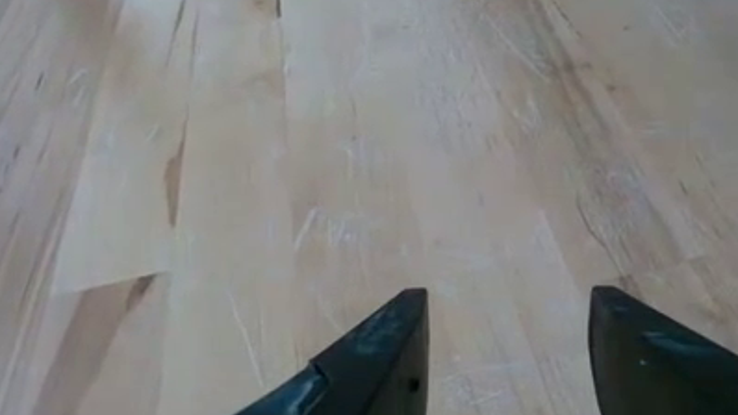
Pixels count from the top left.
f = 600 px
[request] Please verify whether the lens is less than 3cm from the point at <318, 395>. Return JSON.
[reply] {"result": false}
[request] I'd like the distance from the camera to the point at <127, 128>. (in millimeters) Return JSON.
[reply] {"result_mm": 283}
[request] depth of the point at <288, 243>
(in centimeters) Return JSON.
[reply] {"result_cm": 22.0}
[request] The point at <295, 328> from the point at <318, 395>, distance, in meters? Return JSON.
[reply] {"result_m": 0.131}
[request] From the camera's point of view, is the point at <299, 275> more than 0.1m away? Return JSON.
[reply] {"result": true}
